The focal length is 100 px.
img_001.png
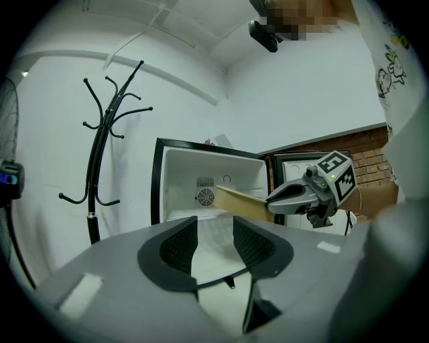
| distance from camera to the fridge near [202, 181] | 482 mm |
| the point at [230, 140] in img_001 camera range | 1054 mm |
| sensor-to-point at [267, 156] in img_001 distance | 391 mm |
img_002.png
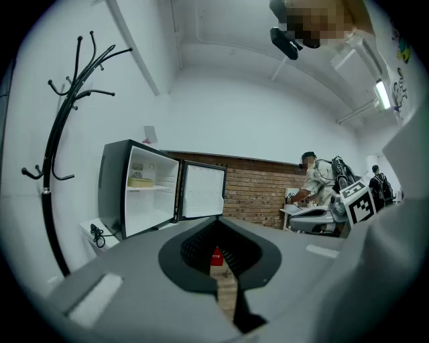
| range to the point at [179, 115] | 1238 mm |
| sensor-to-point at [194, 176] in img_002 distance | 753 mm |
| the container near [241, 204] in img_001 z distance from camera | 200 mm |
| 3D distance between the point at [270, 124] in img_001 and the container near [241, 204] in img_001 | 916 mm |
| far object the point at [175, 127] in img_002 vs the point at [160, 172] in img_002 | the point at [175, 127] in img_002 |
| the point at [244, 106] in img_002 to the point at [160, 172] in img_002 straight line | 1399 mm |
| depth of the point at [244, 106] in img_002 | 1300 mm |
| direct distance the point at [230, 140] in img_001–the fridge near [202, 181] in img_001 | 715 mm |
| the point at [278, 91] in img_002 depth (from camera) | 1378 mm |
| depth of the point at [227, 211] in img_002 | 1285 mm |
